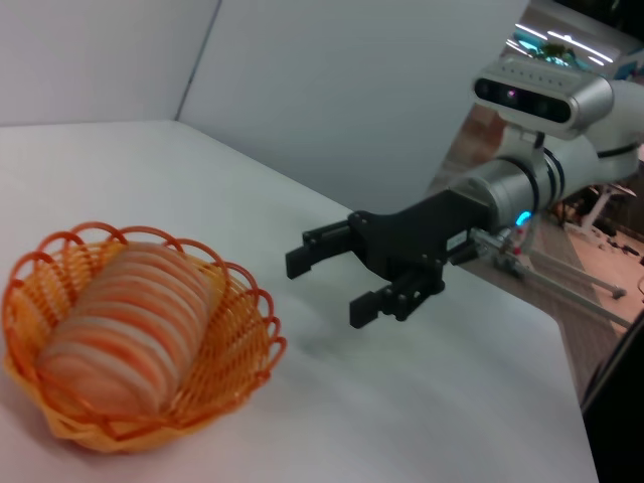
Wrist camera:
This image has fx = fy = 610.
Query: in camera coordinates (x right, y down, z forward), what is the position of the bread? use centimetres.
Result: -8.1, 4.5, 26.2
